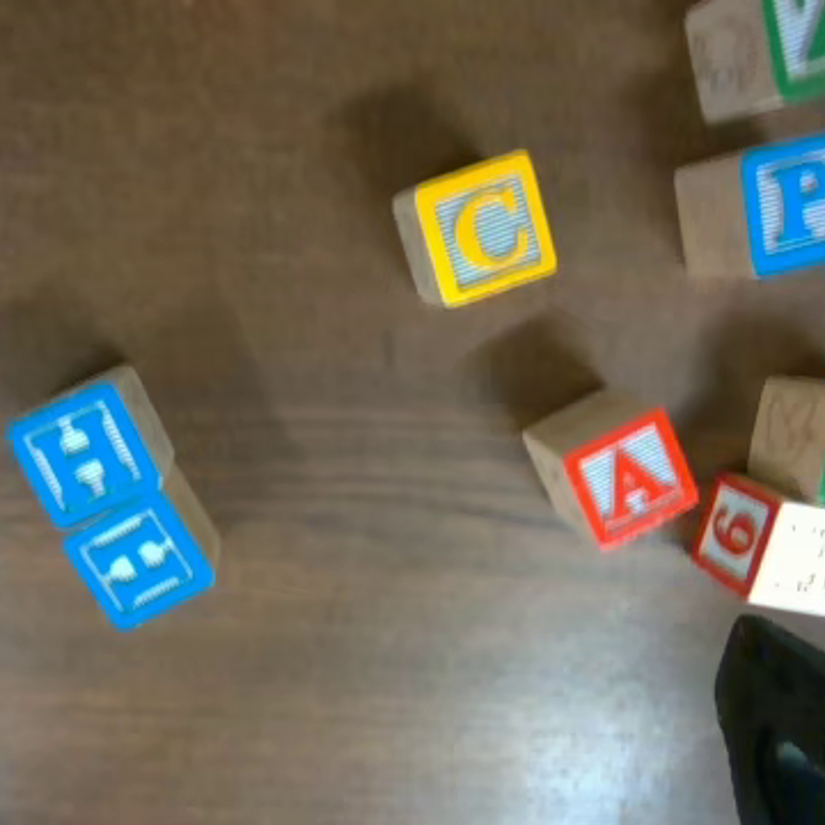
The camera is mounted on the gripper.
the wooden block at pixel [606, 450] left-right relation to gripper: Right.
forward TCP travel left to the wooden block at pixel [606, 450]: 10.0 centimetres.
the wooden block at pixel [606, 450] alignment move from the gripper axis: Right 7.8 centimetres, down 2.2 centimetres.
